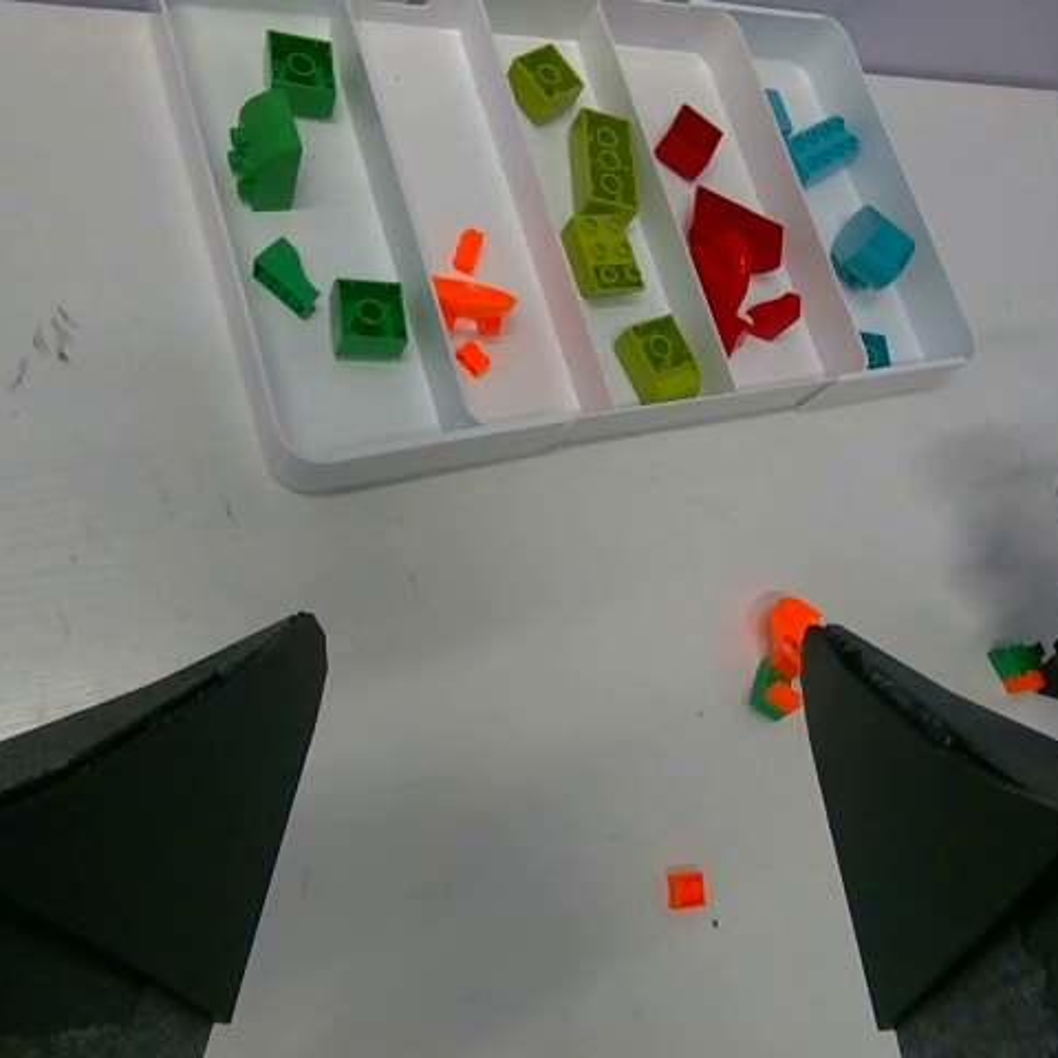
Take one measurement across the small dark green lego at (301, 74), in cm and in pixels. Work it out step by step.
Real size ~ 3.3 cm
Edges: (267, 74), (333, 74)
Apparent size = 333 - 267 = 66 px
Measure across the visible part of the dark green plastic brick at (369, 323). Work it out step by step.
Real size ~ 3.8 cm
Edges: (369, 281), (369, 358)
Apparent size = 358 - 281 = 77 px
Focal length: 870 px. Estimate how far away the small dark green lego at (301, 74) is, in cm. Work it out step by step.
Depth = focal length * real size / apparent size = 870 * 3.3 / 66 = 43.5 cm
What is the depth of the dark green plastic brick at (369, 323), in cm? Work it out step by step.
Depth = focal length * real size / apparent size = 870 * 3.8 / 77 = 42.9 cm
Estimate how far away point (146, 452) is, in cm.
37.0
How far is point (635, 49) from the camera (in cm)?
56.1
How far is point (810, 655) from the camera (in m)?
0.148
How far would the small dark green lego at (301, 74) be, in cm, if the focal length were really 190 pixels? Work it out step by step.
Depth = focal length * real size / apparent size = 190 * 3.3 / 66 = 9.5 cm
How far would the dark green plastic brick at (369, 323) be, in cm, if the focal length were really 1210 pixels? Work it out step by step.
Depth = focal length * real size / apparent size = 1210 * 3.8 / 77 = 59.7 cm
